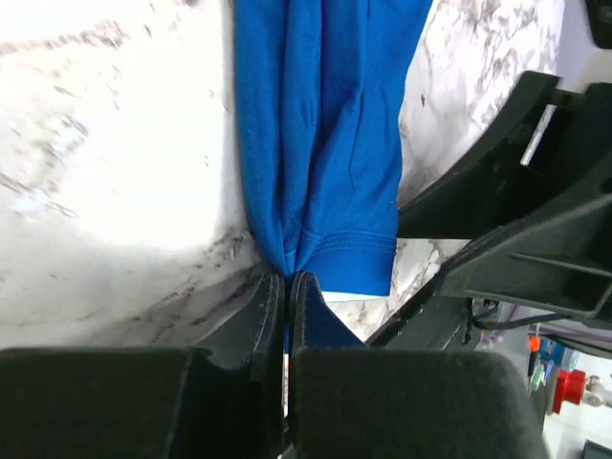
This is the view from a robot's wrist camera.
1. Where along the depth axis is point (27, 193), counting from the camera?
approximately 93 mm
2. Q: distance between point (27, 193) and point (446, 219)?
approximately 199 mm
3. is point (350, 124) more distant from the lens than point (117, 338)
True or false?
true
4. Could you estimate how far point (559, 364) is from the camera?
approximately 842 mm
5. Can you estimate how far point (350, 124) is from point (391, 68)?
approximately 48 mm
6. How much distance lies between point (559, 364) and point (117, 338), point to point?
approximately 996 mm
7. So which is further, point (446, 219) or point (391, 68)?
point (446, 219)
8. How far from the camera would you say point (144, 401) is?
approximately 31 mm
